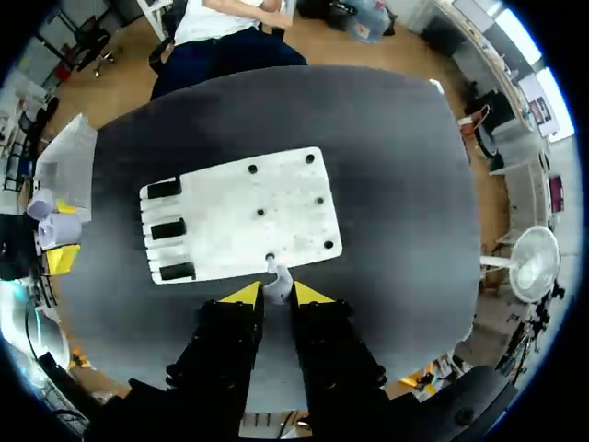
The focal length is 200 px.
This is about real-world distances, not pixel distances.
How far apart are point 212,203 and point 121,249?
21.1 centimetres

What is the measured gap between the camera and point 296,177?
267mm

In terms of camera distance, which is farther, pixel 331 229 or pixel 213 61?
pixel 213 61

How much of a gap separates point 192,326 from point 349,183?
0.335 meters

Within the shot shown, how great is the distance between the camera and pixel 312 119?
0.917ft

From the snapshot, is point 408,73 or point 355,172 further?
point 408,73

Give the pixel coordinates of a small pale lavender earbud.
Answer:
(275, 284)

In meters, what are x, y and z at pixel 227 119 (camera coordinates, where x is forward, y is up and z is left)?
(0.277, 0.153, 0.089)

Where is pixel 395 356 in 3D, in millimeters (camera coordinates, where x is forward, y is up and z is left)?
(258, -280, -219)

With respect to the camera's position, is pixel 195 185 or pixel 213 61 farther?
pixel 213 61

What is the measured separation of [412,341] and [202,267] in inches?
16.18

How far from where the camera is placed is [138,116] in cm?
27.6

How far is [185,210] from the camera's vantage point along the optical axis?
26.0cm

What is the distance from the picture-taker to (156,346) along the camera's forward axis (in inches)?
9.80

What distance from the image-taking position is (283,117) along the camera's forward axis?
0.914 ft

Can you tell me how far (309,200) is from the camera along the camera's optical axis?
265mm

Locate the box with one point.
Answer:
(69,156)

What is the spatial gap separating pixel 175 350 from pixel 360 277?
349 millimetres

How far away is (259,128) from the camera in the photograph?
10.89 inches
